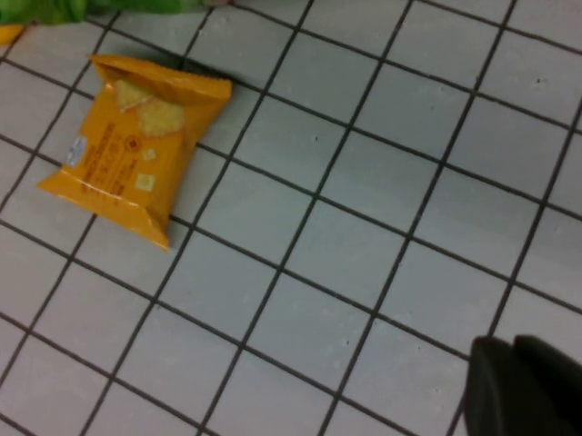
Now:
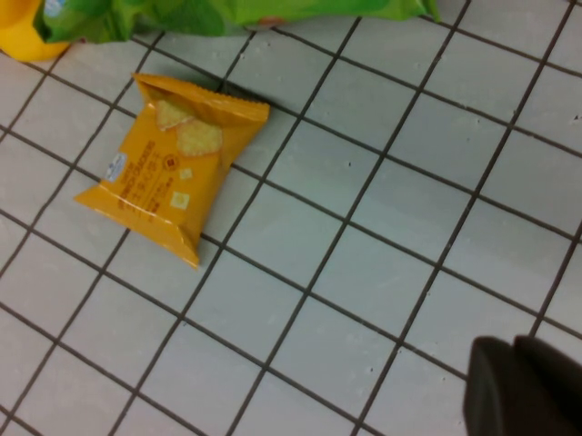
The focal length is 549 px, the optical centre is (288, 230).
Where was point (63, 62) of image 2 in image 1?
[18, 46]
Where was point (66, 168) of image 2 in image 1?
[28, 155]
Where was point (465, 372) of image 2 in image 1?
[438, 338]
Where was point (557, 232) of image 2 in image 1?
[525, 197]
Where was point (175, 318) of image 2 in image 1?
[148, 301]
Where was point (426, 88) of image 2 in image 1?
[388, 58]
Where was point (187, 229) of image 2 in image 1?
[155, 211]
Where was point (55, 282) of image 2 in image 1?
[23, 273]
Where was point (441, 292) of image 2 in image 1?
[413, 262]
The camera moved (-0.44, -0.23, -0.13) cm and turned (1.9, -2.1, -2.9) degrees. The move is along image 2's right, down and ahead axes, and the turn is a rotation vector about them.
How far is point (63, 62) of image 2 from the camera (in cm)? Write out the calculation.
In image 1: (18, 46)
Lens distortion: small
Without the rotation = (18, 46) rotated by (-1.9, 2.1, 2.9) degrees = (54, 56)
Disparity in x = 54 - 63 = -9 px, too small to triangulate
Depth by eye ~ 31.1 cm
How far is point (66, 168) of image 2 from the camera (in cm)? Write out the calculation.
In image 1: (28, 155)
Lens distortion: small
Without the rotation = (28, 155) rotated by (-1.9, 2.1, 2.9) degrees = (57, 162)
Disparity in x = 57 - 66 = -9 px, too small to triangulate
Depth by eye ~ 29.1 cm
